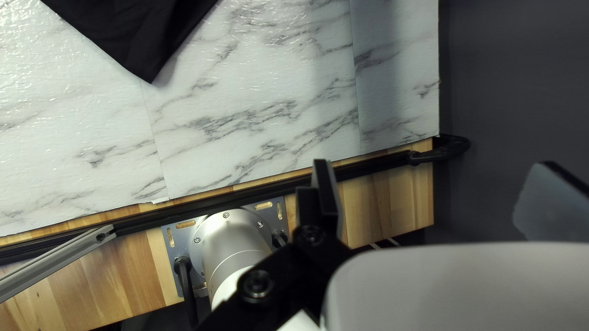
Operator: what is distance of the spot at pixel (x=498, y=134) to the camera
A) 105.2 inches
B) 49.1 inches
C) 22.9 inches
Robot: C) 22.9 inches
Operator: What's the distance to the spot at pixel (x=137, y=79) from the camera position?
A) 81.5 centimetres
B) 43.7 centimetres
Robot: B) 43.7 centimetres
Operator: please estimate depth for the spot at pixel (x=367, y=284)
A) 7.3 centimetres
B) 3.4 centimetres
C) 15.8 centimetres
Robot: A) 7.3 centimetres
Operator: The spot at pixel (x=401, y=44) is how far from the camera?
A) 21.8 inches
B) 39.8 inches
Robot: A) 21.8 inches
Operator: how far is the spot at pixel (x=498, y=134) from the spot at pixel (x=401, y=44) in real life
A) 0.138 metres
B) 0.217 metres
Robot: B) 0.217 metres
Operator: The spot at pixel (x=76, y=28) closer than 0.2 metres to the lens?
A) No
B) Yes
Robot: A) No
